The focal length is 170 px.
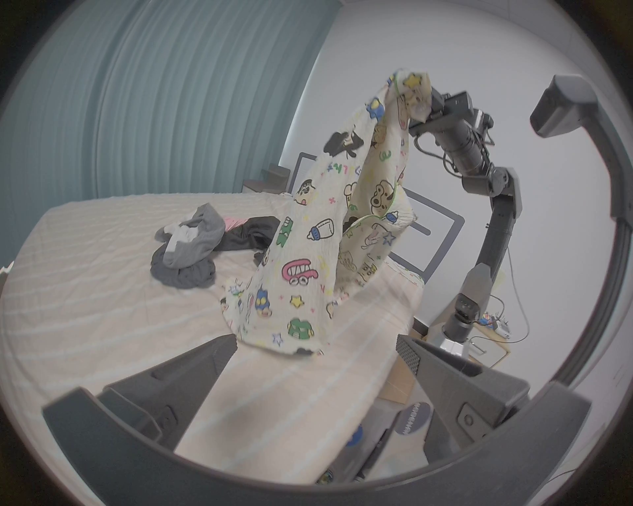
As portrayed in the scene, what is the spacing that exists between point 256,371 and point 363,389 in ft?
0.81

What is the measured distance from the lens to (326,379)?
1.068 feet

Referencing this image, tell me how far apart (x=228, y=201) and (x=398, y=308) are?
45.45 inches

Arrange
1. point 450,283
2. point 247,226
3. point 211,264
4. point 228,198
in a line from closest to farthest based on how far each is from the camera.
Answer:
point 211,264 → point 247,226 → point 450,283 → point 228,198

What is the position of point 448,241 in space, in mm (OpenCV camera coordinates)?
(826, -72, 905)

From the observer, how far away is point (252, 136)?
1375 mm

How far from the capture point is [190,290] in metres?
0.40

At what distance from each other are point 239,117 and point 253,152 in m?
0.39

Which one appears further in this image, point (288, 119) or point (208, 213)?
point (288, 119)

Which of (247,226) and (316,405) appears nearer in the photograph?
(316,405)

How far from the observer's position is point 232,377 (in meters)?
0.27

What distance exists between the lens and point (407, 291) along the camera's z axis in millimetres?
788

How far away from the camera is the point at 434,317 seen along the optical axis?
1.02 m

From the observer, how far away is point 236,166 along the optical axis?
1440mm

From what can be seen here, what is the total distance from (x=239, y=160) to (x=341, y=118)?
3.282ft

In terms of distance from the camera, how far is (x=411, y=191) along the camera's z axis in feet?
3.29

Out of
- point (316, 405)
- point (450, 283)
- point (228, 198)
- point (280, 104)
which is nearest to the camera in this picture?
point (316, 405)

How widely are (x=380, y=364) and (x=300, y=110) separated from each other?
2072mm

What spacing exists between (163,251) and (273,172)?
1508mm

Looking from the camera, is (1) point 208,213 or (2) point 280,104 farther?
(2) point 280,104

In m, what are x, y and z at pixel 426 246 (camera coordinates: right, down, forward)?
(0.722, -0.043, 1.002)

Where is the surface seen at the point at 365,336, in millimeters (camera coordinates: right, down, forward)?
(147, 251, 468)

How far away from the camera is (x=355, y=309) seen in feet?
1.84
